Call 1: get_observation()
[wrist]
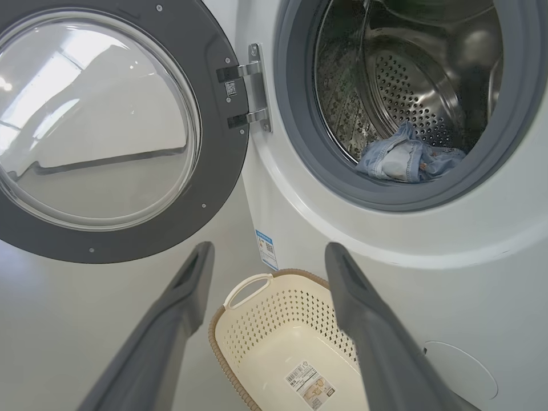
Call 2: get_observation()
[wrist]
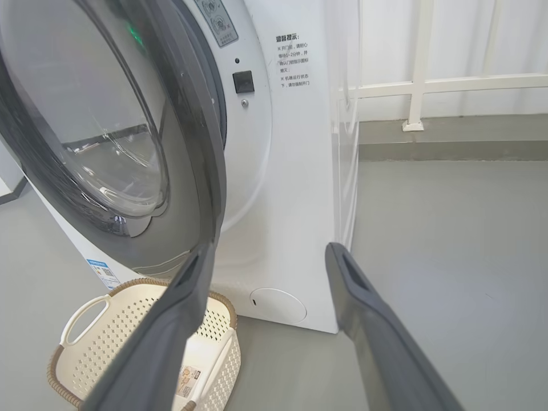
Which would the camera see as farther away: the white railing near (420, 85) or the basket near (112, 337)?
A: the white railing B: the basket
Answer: A
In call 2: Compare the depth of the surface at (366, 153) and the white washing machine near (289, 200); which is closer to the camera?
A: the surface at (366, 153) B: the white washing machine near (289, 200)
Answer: B
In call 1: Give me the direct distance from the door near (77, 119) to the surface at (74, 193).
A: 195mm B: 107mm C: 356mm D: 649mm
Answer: B
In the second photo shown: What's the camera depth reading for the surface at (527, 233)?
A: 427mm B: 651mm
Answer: B
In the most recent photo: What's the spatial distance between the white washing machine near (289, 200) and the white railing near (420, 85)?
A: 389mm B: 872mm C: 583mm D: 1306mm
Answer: B
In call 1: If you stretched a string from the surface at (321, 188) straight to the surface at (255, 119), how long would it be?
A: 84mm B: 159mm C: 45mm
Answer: B
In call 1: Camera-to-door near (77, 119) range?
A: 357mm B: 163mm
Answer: A
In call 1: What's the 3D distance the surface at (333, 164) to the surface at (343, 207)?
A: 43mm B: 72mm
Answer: B
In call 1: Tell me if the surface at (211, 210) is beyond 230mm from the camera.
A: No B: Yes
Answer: B
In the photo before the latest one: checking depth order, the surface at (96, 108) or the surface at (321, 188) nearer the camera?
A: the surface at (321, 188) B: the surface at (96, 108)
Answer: B
